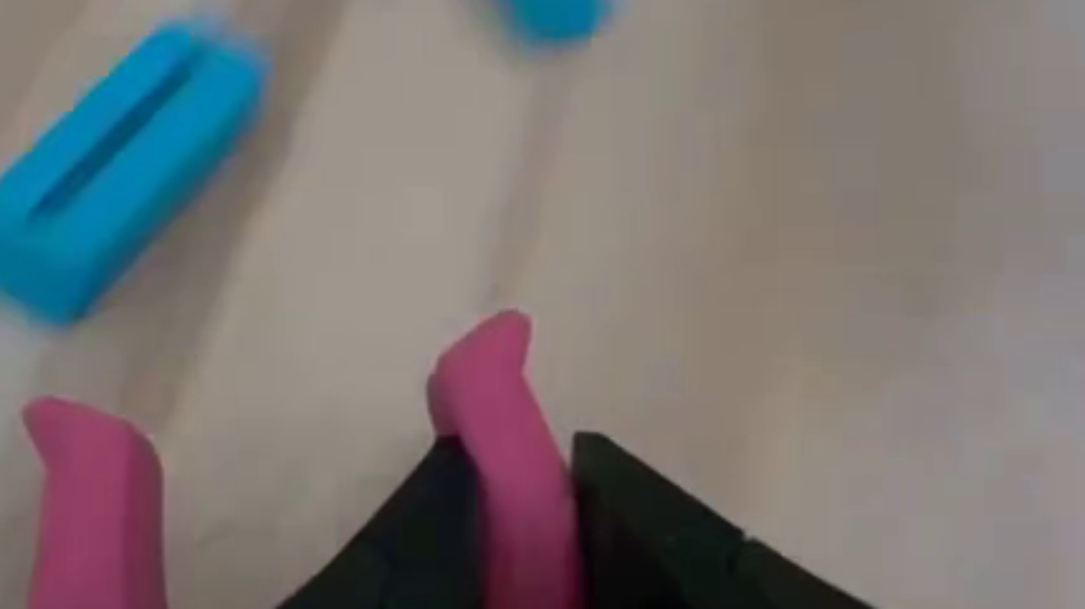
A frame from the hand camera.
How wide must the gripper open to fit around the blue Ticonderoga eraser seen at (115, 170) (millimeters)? 22
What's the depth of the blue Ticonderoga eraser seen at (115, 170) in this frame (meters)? 0.128
